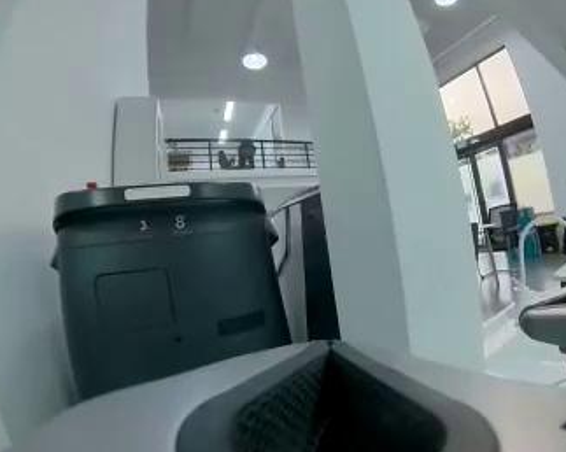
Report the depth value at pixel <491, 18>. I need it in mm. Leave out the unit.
3253

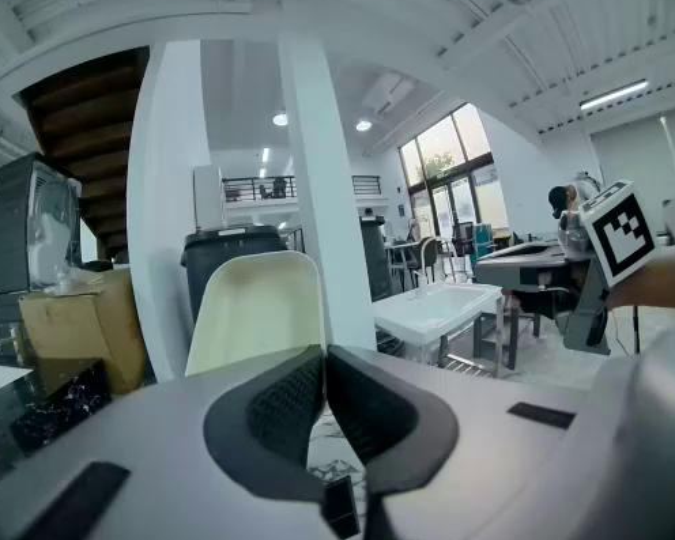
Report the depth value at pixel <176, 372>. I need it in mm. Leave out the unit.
825

